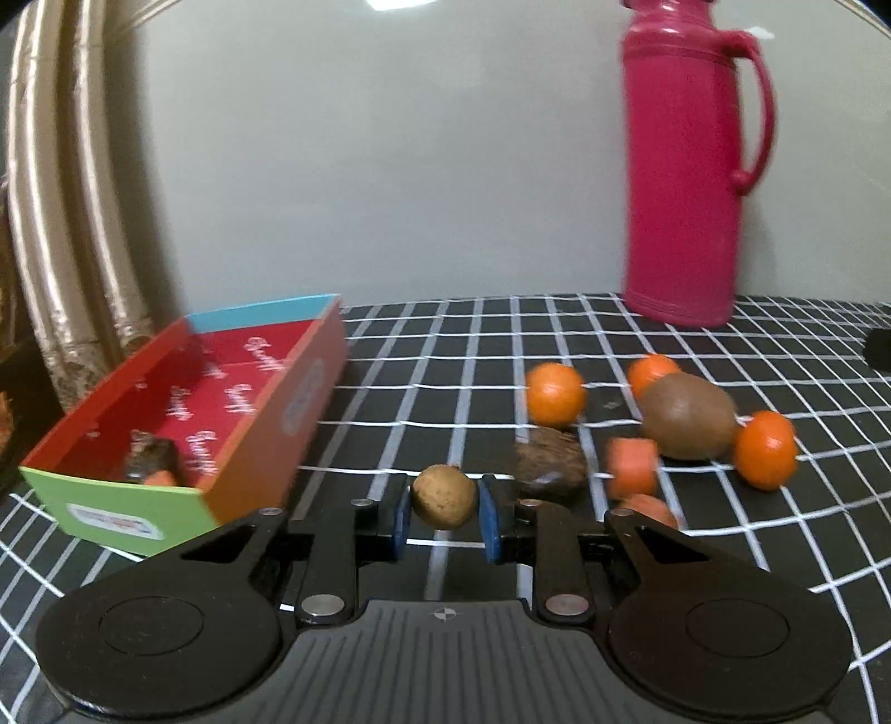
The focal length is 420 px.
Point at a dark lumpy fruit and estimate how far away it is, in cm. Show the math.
Position in the image: (548, 463)
Edge pixels: (515, 462), (585, 467)
Size in pixels = sqrt((585 - 515)^2 + (467 - 462)^2) = 70 px
Actual size: about 3.5 cm
Distance = focal length * actual size / size in pixels = 420 * 3.5 / 70 = 21.0 cm
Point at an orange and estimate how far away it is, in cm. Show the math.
Position in the image: (555, 393)
Edge pixels: (525, 395), (587, 395)
Size in pixels = 587 - 525 = 62 px
Actual size: about 3.7 cm
Distance = focal length * actual size / size in pixels = 420 * 3.7 / 62 = 25.1 cm
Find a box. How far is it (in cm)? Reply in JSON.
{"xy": [262, 446], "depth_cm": 18.8}
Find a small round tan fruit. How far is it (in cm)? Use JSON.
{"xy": [444, 496], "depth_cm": 12.3}
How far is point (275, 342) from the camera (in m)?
0.362
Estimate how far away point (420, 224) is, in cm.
47.2
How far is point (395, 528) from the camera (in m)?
0.098
